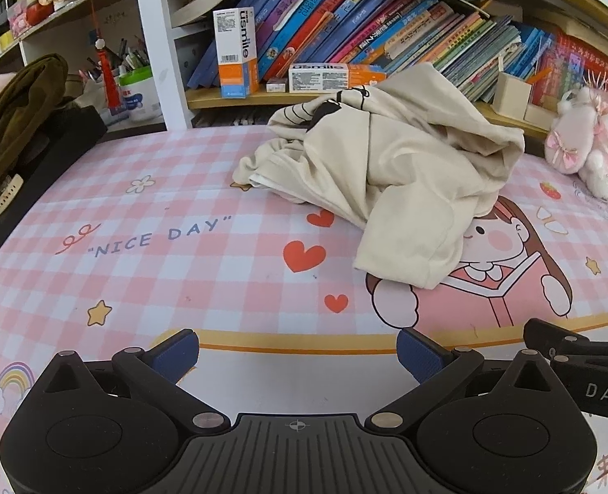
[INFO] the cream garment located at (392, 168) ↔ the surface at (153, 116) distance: 48.7cm
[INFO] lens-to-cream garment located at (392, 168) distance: 23.7cm
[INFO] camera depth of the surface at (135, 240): 26.6cm
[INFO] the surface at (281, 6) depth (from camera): 37.5cm
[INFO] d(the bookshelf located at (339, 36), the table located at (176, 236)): 39.8cm
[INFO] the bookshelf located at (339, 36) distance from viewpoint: 40.7cm
